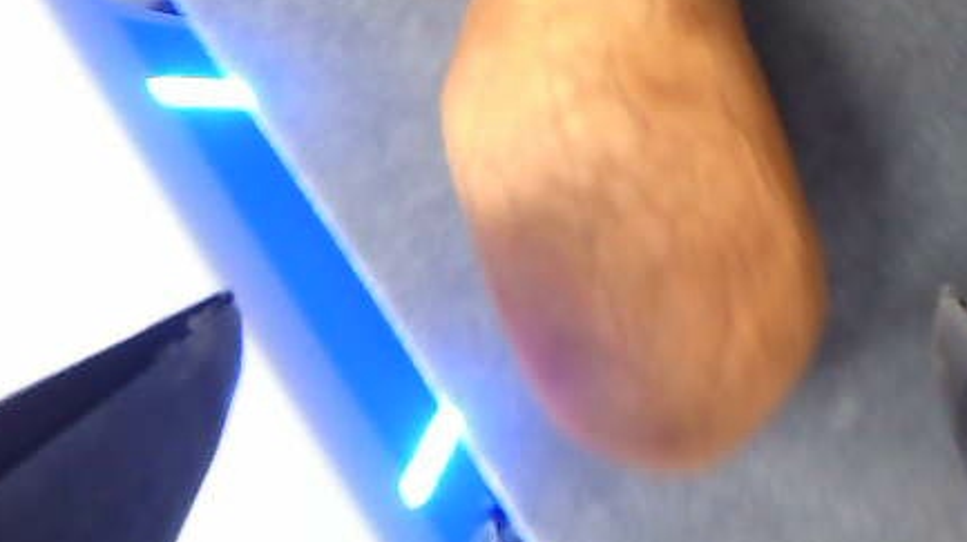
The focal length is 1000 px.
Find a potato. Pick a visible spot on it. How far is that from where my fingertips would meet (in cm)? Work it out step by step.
Where the fingertips would meet: pixel (608, 320), depth ≈ 13.4 cm
Potato: pixel (628, 186), depth ≈ 15.3 cm
Forward = object depth − fingertip depth = 15.3 − 13.4 = 1.9 cm
Right of the fingertips ≈ 0.3 cm
Down from the fingertips ≈ -1.7 cm
Straight-line distance = √(forward² + right² + down²) = √(1.9² + 0.3² + (-1.7)²) = 2.6 cm
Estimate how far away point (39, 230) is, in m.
0.219
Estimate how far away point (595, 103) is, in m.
0.154
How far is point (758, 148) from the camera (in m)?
0.158
